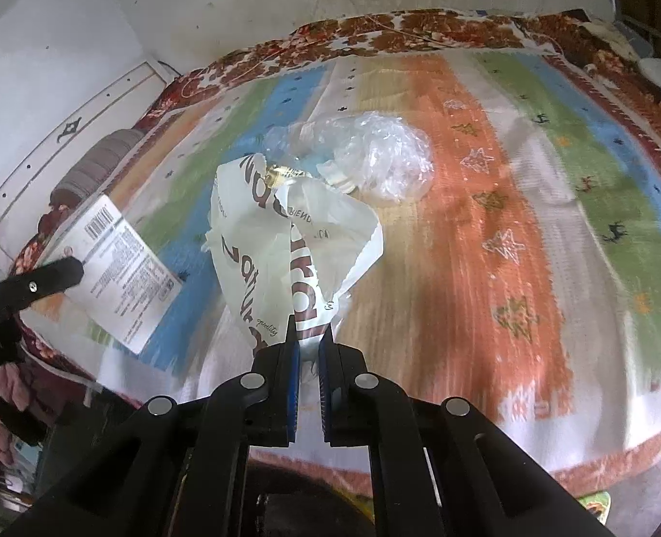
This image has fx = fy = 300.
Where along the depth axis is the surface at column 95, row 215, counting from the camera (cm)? 14.5 centimetres.
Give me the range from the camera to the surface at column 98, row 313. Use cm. About 15.2 centimetres from the camera.
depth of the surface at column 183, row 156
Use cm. 53.8 centimetres from the camera.
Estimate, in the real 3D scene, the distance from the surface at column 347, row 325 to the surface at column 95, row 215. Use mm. Roughly 196 millimetres.
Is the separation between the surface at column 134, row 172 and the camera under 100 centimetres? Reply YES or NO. YES
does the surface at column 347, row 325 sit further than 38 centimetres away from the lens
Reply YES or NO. NO
